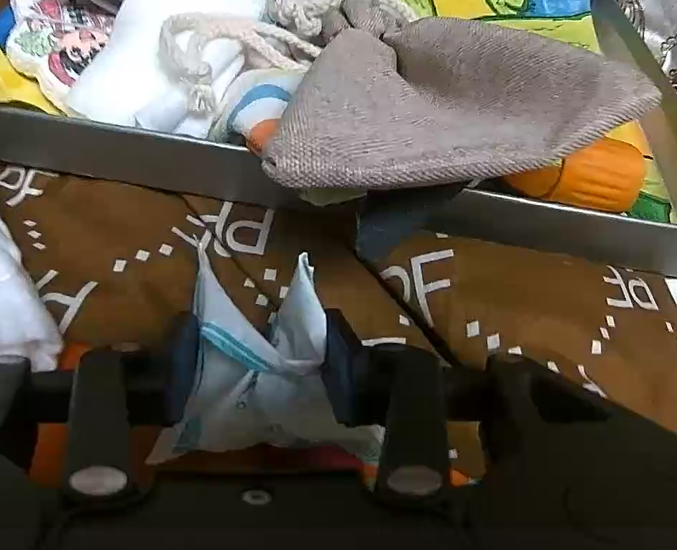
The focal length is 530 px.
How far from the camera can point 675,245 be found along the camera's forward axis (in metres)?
0.205

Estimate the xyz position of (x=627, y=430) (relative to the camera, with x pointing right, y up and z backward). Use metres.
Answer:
(0.043, -0.023, -0.068)

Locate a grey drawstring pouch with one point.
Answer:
(444,109)

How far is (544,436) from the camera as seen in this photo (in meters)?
0.070

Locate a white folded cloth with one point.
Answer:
(129, 42)

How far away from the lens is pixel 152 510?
5.5 cm

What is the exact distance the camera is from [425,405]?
0.083 metres

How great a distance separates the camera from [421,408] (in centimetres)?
8.2

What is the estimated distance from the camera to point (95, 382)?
0.267ft

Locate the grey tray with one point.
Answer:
[135, 156]

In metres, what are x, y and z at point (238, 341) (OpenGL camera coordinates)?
(-0.025, -0.017, -0.135)

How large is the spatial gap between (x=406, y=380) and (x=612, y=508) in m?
0.044

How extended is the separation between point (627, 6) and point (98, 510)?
0.518 meters

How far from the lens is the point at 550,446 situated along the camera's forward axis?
0.067m

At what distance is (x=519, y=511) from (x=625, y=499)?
0.015 meters

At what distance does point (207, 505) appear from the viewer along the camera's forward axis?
0.187 ft
